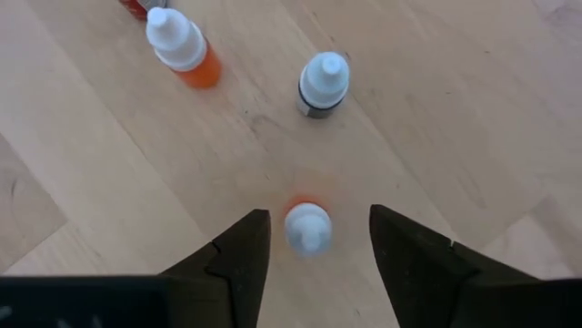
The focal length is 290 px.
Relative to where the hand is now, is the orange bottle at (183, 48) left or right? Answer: Left
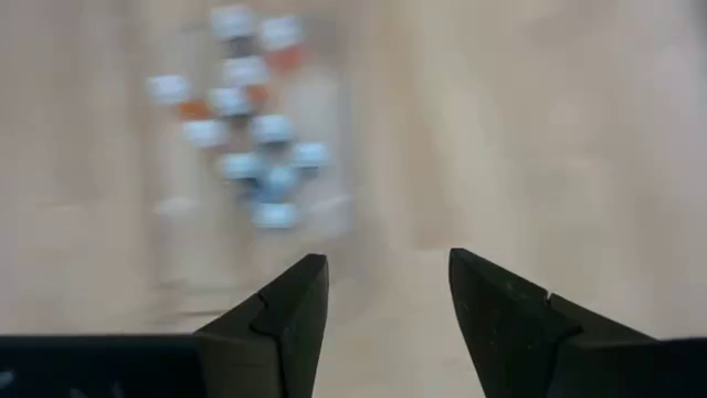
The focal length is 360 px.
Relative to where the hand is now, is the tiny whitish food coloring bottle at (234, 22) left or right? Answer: Left
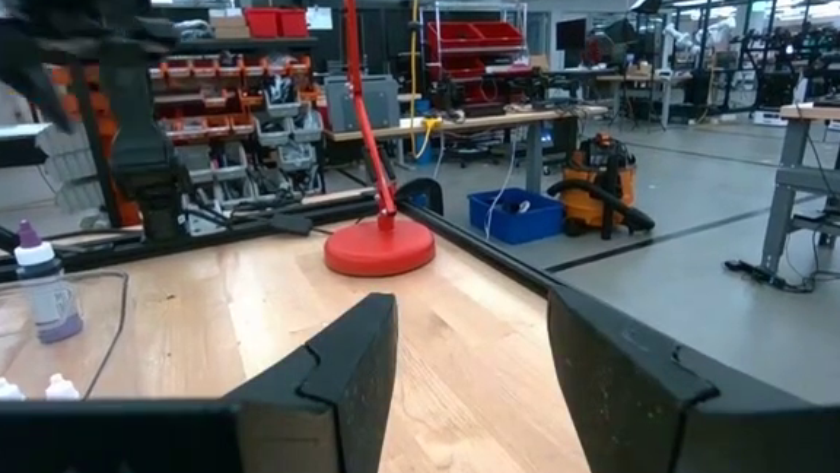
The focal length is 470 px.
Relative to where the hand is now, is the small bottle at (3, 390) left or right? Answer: Left
